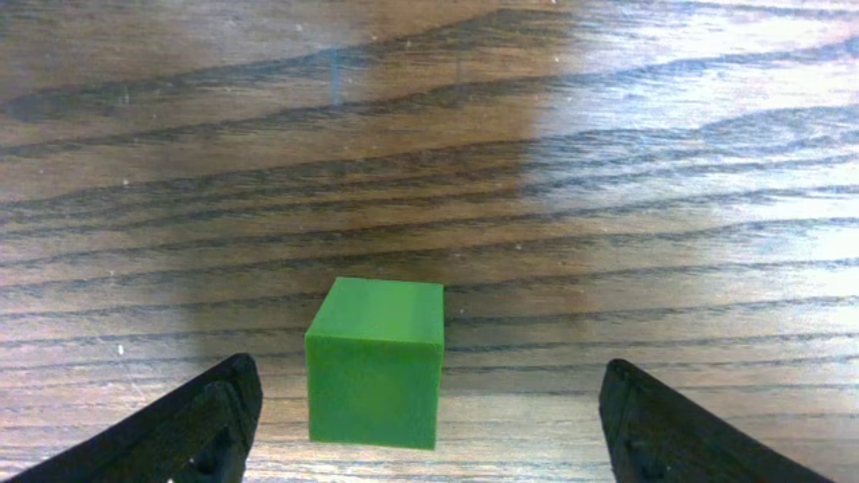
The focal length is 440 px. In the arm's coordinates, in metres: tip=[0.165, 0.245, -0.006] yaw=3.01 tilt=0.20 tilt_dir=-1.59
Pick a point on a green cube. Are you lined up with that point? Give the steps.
Green cube: at (373, 380)
Going straight down, the gripper lands at: (428, 381)
Gap right in the image ~ -0.011 m
Gap up in the image ~ 0.009 m
Image right, in the arm's axes = (cos(yaw), sin(yaw)) = (cos(3.01), sin(3.01)) = (-0.991, 0.131)
Image up, in the arm's axes = (-sin(yaw), cos(yaw)) = (-0.131, -0.991)
Move = gap right * image right + gap up * image up = -0.011 * (-0.991, 0.131) + 0.009 * (-0.131, -0.991) = (0.010, -0.010) m
Goal = tip + move = (0.165, 0.245) + (0.010, -0.010) = (0.175, 0.235) m
Distance to move = sqrt(0.010**2 + (-0.010)**2) = 0.014 m
Lined up (within 0.02 m)? 0.014 < 0.02, so yes
